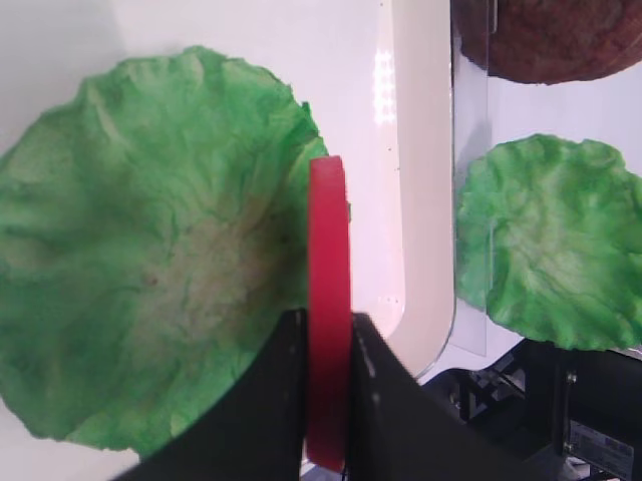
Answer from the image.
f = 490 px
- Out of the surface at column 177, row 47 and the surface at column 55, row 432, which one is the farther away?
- The surface at column 177, row 47
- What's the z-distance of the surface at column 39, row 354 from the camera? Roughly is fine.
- 13 cm
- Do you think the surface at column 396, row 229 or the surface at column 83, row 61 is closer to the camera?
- The surface at column 83, row 61
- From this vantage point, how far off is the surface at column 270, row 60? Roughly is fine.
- 18 cm
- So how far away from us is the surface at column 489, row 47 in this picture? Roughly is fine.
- 23 cm
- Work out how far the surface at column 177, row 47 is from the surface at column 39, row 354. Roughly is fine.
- 10 cm
